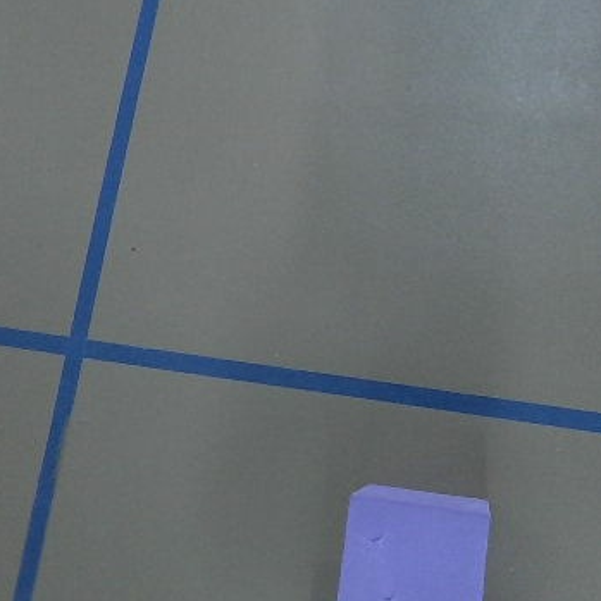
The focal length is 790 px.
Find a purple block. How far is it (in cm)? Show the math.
Position in the image: (414, 545)
Opposite edges: (343, 562), (483, 580)
Size in the image = sqrt((483 - 343)^2 + (580 - 562)^2) = 141 px
Actual size: about 6.0 cm
Distance = focal length * actual size / size in the image = 790 * 6.0 / 141 = 33.6 cm
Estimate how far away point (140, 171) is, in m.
0.440
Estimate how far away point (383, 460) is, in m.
0.404
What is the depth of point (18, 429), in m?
0.422
